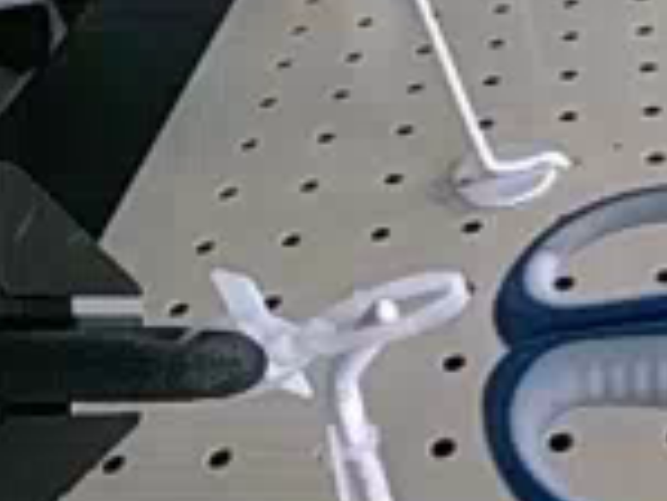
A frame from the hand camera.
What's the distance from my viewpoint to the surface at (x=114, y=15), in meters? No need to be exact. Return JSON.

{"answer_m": 0.83}

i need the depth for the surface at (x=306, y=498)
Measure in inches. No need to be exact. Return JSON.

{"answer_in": 9}

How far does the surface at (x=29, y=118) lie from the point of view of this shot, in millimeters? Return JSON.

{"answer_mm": 731}

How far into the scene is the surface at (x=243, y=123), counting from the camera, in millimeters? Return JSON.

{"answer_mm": 387}

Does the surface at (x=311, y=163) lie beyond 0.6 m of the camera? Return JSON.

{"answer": false}

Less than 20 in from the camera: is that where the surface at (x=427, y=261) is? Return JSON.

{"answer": true}

